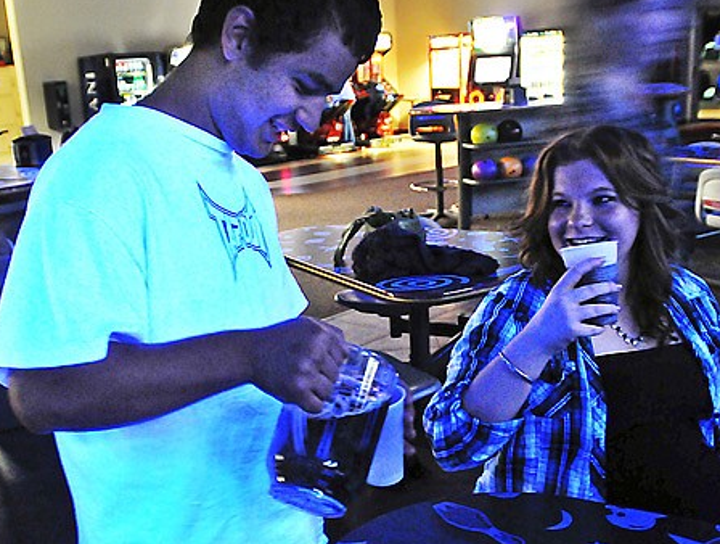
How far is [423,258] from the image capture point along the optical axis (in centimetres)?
324

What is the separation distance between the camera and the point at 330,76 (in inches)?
42.4

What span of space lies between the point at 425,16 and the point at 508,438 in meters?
14.6

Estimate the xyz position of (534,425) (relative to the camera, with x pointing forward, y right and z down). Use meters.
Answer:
(1.63, 0.34, 0.30)

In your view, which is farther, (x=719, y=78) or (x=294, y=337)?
(x=719, y=78)

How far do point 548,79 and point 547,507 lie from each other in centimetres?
1089

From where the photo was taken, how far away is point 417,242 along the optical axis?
3.31 meters

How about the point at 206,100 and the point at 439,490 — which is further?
the point at 439,490

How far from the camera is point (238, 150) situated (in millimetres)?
1129

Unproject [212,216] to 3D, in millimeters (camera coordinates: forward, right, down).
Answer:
(1063, -185, -69)

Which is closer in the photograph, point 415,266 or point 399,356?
point 415,266

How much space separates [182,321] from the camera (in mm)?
1013

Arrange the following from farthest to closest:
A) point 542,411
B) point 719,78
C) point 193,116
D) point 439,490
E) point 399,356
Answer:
point 719,78
point 399,356
point 439,490
point 542,411
point 193,116

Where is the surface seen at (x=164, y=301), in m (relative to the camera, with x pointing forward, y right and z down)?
(0.99, -0.23, 0.04)

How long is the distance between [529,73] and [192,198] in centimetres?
1210

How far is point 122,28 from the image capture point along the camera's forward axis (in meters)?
12.4

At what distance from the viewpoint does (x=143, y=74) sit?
39.9 feet

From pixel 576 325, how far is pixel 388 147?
43.6 ft

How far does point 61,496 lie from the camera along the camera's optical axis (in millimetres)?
3267

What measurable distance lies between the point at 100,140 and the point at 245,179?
257 mm

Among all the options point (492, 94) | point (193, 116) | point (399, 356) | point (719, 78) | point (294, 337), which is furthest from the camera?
point (492, 94)

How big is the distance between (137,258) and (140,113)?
0.63ft

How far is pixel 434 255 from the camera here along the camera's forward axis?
10.8 ft
